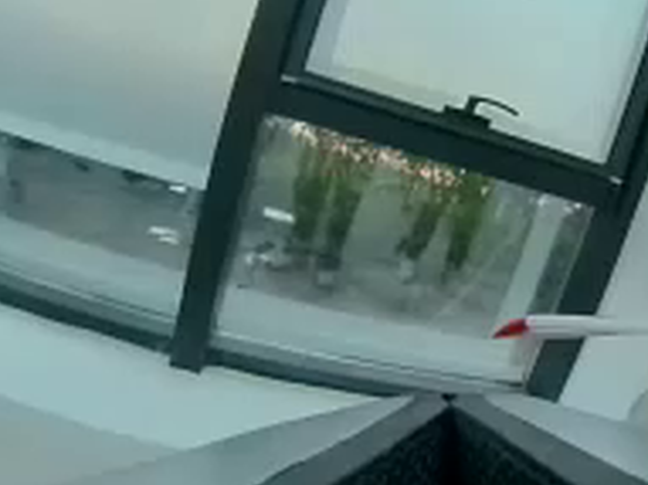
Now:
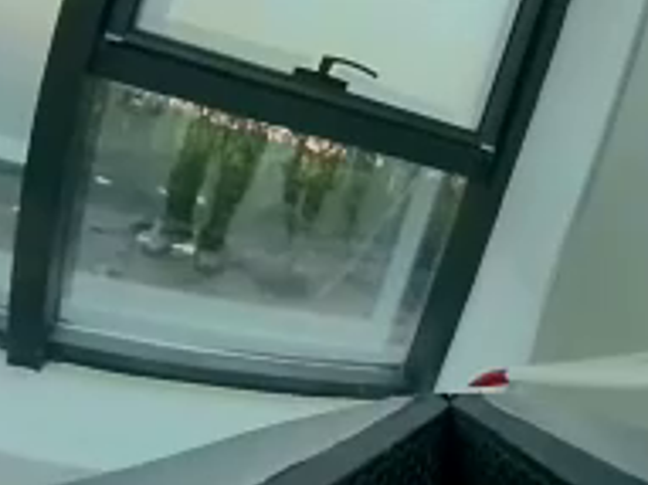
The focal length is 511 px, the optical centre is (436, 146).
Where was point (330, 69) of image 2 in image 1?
[475, 108]
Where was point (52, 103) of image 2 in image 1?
[232, 135]
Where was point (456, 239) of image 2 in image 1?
[581, 266]
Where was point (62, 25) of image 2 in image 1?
[244, 66]
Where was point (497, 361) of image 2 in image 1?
[617, 384]
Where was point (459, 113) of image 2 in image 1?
[590, 148]
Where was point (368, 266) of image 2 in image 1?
[484, 289]
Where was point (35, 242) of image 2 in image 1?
[207, 258]
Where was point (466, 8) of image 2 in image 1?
[596, 51]
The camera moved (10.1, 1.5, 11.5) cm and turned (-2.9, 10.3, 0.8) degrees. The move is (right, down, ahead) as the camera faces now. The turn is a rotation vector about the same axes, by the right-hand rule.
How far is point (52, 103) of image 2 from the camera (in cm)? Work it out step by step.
In image 1: (232, 135)
Lens distortion: too large to triangulate
Depth by eye ≈ 79.6 cm
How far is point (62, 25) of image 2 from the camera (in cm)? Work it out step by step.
In image 1: (244, 66)
Lens distortion: too large to triangulate
Depth by eye ≈ 77.9 cm
